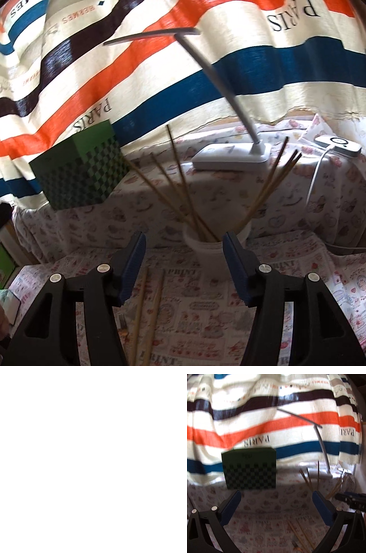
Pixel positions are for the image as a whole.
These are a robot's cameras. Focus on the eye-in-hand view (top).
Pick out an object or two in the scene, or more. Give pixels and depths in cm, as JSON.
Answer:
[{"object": "white cup", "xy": [207, 245], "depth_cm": 20.2}, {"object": "white desk lamp", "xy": [232, 154], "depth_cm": 26.0}, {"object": "small fork", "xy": [123, 323], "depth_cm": 19.7}]

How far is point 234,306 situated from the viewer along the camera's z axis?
195mm

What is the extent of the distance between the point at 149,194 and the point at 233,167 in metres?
0.144

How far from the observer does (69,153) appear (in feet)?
0.793

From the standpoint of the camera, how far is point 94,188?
0.893ft

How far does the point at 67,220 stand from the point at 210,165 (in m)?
0.368

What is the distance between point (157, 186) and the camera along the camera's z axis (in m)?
0.285

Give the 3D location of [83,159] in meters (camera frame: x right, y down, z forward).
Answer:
(-0.163, -0.041, 0.250)

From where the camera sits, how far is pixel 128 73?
306 mm

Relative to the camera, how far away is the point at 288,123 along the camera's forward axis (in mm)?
319

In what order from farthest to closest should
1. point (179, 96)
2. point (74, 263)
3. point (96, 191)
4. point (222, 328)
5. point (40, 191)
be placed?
1. point (40, 191)
2. point (74, 263)
3. point (179, 96)
4. point (96, 191)
5. point (222, 328)

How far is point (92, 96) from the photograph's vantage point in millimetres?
341

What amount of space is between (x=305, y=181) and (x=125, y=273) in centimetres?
28.5

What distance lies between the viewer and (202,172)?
0.922 ft

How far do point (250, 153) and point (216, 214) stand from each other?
11.6cm

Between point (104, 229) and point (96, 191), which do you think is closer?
point (96, 191)

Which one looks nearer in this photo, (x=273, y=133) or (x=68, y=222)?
(x=273, y=133)

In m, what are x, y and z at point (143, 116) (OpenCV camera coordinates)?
(-0.084, -0.143, 0.347)
